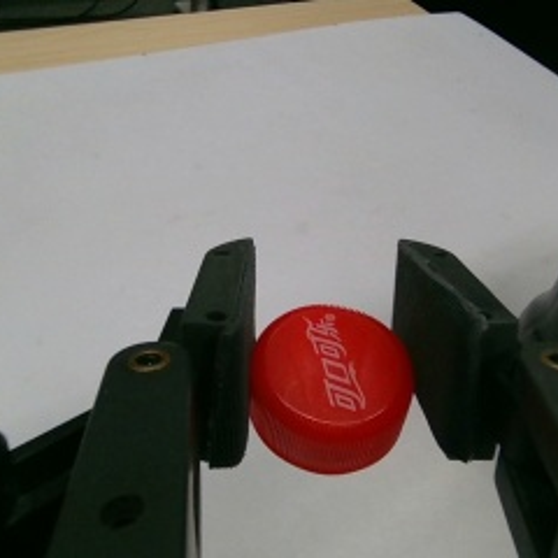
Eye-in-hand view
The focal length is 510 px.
Q1. Give a pixel on a red cap, and its distance along the optical axis in centimetres. (Use n/a if it's out of view.)
A1. (331, 384), 8.4 centimetres

